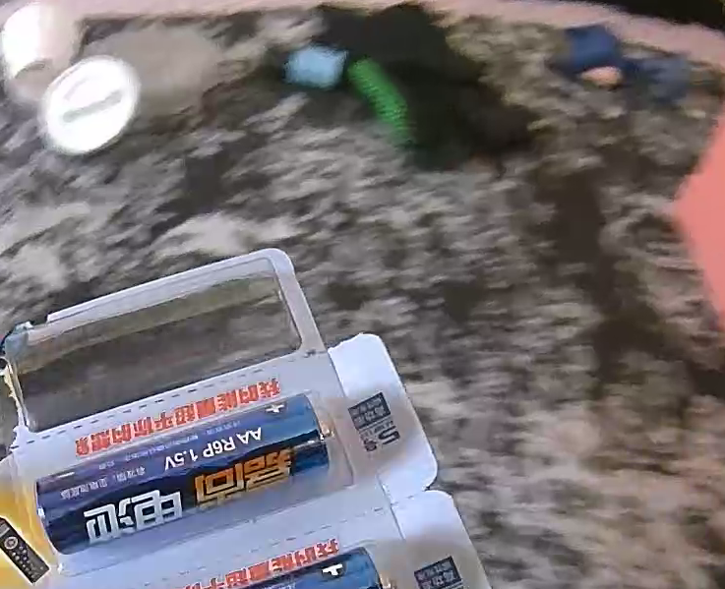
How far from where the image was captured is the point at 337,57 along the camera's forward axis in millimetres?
412

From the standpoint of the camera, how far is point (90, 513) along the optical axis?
0.340 ft

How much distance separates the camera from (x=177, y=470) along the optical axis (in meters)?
0.11

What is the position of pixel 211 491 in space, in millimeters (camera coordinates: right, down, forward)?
(-28, 36, 109)

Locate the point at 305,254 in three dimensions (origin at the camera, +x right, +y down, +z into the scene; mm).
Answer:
(-28, -20, 314)

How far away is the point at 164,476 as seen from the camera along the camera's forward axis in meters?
0.11

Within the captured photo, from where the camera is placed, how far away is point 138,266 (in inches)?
12.01

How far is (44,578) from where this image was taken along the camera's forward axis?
0.324 feet

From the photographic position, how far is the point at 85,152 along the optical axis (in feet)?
1.20

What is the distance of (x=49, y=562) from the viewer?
101mm

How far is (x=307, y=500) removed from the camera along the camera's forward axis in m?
0.11
